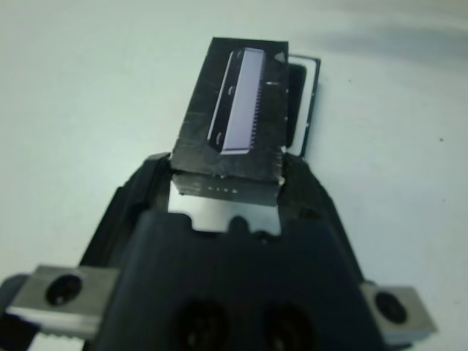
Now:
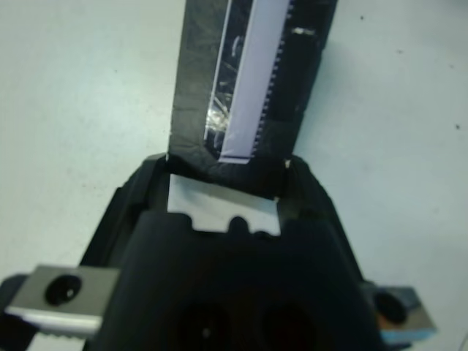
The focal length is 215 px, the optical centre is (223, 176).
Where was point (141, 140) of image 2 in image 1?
hidden
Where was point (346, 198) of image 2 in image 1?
[376, 183]
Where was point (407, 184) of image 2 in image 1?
[426, 174]
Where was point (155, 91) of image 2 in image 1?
hidden
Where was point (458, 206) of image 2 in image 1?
out of view
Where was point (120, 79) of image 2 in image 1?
hidden
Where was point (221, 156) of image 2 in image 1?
moved
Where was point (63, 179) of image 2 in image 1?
hidden
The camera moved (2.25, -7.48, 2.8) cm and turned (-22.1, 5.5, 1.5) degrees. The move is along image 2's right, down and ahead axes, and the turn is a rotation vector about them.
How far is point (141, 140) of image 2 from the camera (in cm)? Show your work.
Match in image 1: hidden, so can't triangulate
Depth ≈ 14.4 cm
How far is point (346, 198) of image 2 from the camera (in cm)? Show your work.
Match in image 1: (376, 183)
Lens distortion: small
Corrected for the turn = (376, 183) rotated by (22.1, -5.5, -1.5) degrees = (354, 95)
Shift in y = 95 - 198 = -103 px
Pixels from centre = 95 - 176 = -81 px
Depth = (focal length · move down - pixels from centre · move ahead) / shift = (215 · (-7.48) - (-81) · 2.8) / (-103) = (-1608.2 - (-226.8)) / (-103) = -1381.4 / (-103) = 13.4 cm
